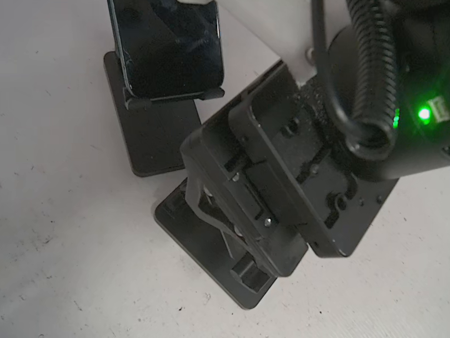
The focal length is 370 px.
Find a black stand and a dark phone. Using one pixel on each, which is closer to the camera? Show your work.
Black stand: pixel (178, 218), depth ≈ 32.0 cm
Dark phone: pixel (167, 34), depth ≈ 26.5 cm
Compare the depths: 26.5 < 32.0
Answer: dark phone
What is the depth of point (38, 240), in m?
0.29
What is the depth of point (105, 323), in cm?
28.4
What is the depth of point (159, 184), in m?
0.33
